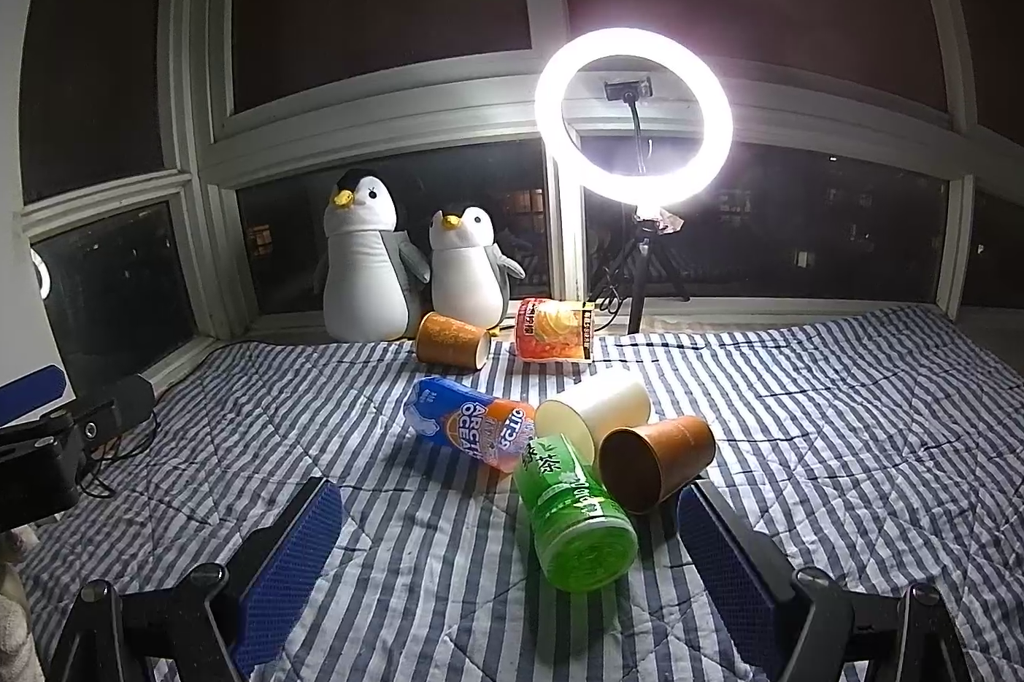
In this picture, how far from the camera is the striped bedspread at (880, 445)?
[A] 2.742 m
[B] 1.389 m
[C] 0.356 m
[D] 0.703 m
[C] 0.356 m
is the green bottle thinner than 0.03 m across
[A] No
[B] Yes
[A] No
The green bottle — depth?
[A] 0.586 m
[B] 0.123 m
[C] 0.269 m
[C] 0.269 m
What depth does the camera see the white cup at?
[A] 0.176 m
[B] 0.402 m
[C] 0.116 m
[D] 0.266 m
[B] 0.402 m
